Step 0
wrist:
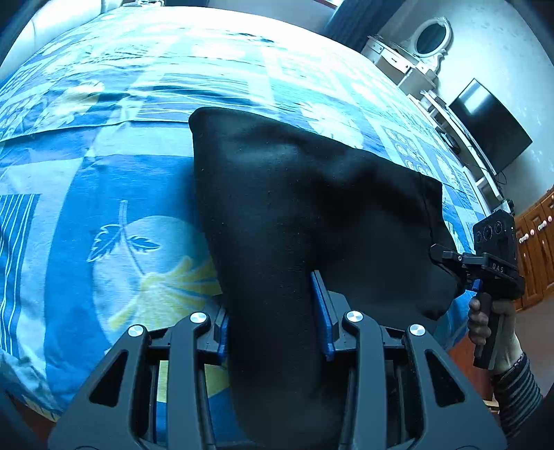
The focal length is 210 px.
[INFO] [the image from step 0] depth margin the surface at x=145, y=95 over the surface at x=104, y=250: 89 mm
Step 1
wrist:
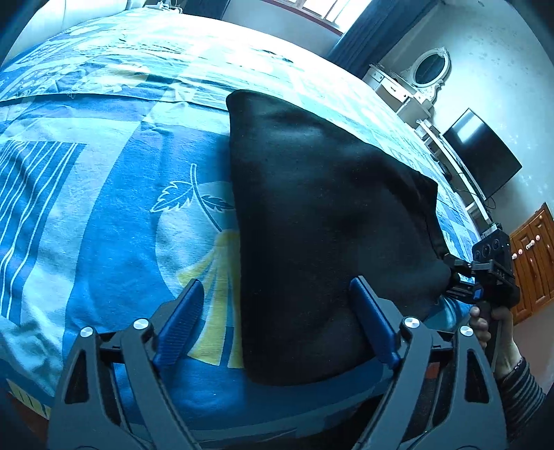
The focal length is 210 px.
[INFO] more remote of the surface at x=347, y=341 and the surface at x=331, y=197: The surface at x=331, y=197
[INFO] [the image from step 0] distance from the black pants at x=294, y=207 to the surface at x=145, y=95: 258 mm
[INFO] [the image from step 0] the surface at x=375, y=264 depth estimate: 156 mm
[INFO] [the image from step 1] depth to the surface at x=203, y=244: 130 mm
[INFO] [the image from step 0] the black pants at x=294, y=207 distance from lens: 136 mm
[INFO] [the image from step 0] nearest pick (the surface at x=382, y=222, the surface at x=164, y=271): The surface at x=164, y=271
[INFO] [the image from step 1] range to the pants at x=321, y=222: 129 mm
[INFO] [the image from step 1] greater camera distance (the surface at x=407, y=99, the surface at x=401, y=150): The surface at x=407, y=99
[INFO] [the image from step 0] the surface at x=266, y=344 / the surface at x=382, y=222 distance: 147 mm
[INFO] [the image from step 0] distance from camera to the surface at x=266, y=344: 91 mm
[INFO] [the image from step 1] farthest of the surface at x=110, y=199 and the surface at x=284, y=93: The surface at x=284, y=93
